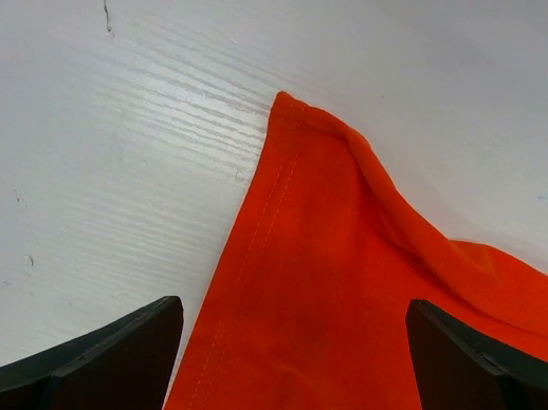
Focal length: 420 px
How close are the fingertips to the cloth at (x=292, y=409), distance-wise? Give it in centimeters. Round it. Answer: 8 cm.
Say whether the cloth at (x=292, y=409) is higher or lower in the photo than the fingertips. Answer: Lower.
